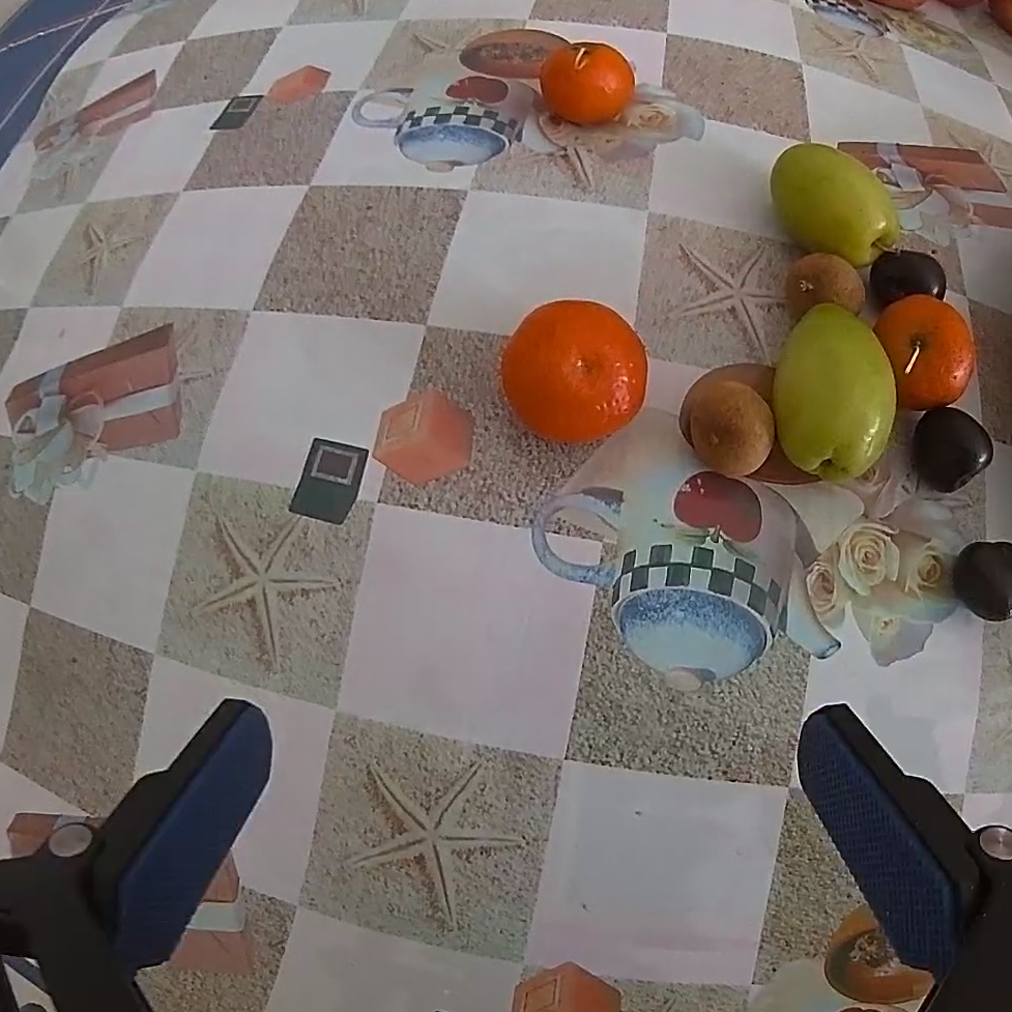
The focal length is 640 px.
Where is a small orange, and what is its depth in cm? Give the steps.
Pixel: (572, 366)
Endpoints: (500, 371), (647, 371)
Size in the image = 647 − 500 = 147 px
Physical size ≈ 4.0 cm
Distance from the camera = focal length × physical size ÷ size in the image = 640 × 4.0 ÷ 147 = 17.4 cm
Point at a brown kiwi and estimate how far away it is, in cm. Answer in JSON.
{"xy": [733, 431], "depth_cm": 16.7}
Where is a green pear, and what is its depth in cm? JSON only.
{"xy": [831, 389], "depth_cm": 15.5}
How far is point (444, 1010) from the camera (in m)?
0.146
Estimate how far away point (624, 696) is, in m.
0.170
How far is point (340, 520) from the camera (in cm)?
18.4
